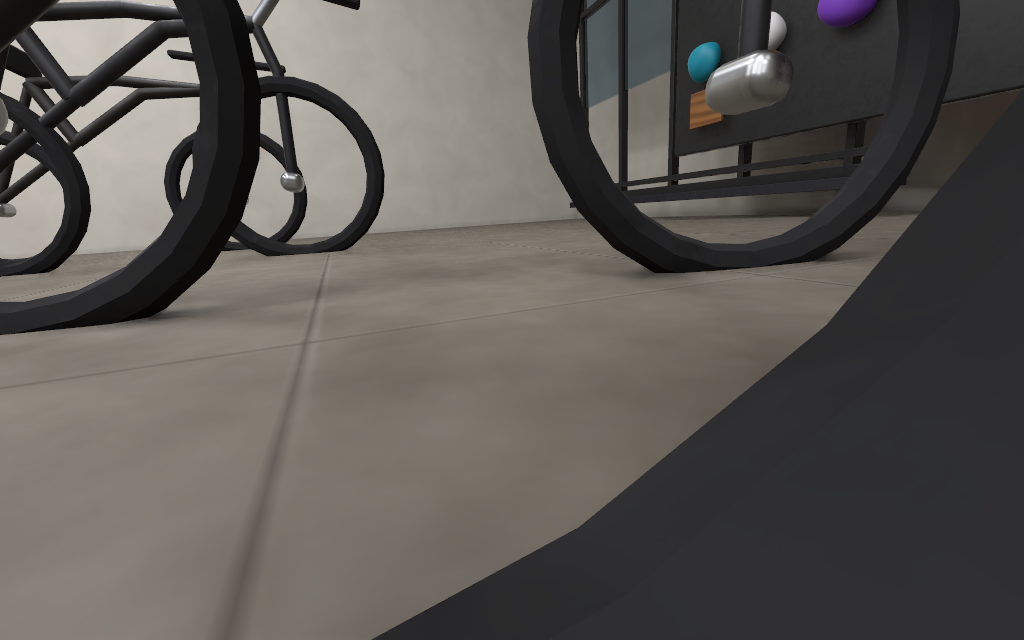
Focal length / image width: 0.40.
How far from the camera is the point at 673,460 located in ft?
0.280

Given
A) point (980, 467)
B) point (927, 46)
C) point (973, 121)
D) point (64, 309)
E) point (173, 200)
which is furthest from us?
point (173, 200)

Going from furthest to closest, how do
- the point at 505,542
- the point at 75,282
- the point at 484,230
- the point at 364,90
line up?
the point at 364,90 > the point at 484,230 > the point at 75,282 > the point at 505,542

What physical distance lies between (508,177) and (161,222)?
10.143 ft

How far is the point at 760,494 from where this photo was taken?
0.203ft

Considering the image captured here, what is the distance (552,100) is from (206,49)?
423 millimetres

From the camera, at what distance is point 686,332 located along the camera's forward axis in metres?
0.371

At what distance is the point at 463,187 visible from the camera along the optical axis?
4397 mm

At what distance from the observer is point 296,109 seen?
373.9cm

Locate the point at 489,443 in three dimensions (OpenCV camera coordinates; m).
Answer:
(-0.011, 0.060, 0.212)

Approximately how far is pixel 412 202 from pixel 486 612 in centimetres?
445.1

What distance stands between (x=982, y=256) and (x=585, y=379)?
22.0 centimetres

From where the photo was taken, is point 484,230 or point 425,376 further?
point 484,230

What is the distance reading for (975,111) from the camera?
5.960ft

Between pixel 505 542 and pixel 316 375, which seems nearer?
pixel 505 542

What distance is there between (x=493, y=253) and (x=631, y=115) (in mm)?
3258

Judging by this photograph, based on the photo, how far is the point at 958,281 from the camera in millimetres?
72

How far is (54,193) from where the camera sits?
3280 mm

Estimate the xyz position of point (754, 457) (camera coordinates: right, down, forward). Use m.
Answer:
(0.039, 0.022, 0.069)

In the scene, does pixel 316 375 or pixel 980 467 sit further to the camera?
pixel 316 375

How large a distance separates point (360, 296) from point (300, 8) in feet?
13.773

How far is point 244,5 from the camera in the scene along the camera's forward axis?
346.8cm

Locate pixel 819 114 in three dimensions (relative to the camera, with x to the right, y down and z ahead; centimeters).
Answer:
(131.1, -87.6, 184.4)
